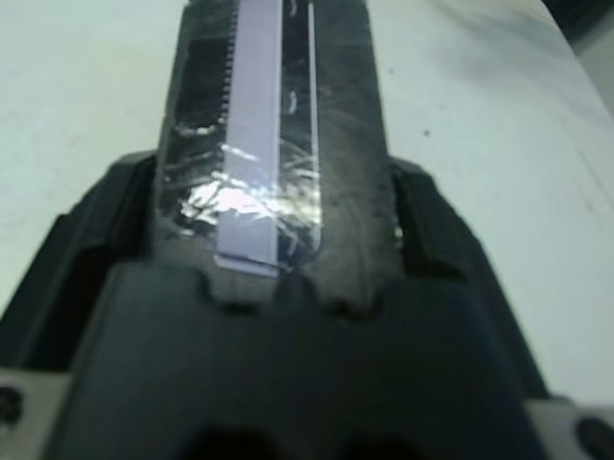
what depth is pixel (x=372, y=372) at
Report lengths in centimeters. 4.9 centimeters
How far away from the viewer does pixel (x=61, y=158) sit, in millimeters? 112 millimeters
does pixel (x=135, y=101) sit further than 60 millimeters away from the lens Yes
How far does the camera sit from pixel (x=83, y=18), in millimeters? 146 millimeters
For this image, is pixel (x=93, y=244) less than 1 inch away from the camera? No
